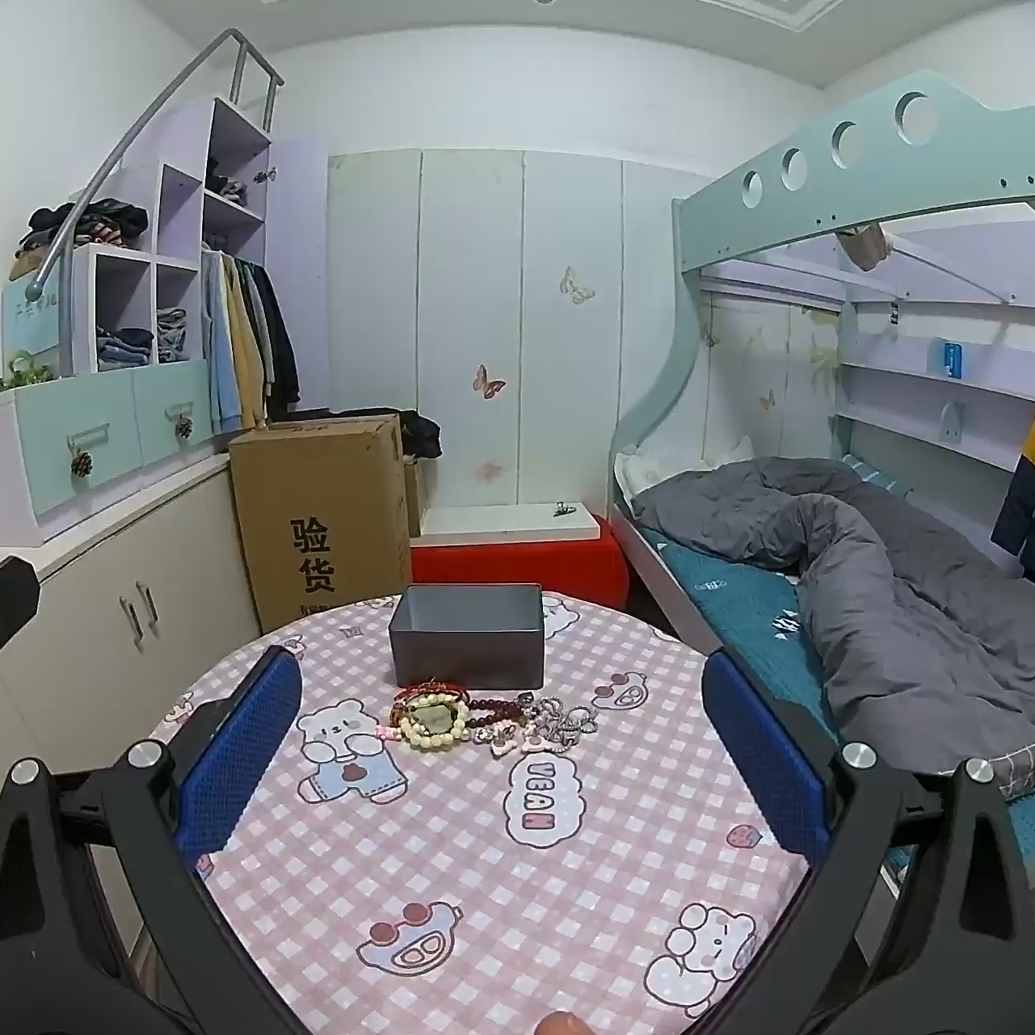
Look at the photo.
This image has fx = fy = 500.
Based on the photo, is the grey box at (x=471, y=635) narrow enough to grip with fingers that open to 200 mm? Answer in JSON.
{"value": true}
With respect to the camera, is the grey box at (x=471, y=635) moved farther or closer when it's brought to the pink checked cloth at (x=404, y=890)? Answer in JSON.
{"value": "closer"}
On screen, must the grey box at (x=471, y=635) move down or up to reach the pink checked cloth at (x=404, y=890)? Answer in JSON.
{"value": "down"}
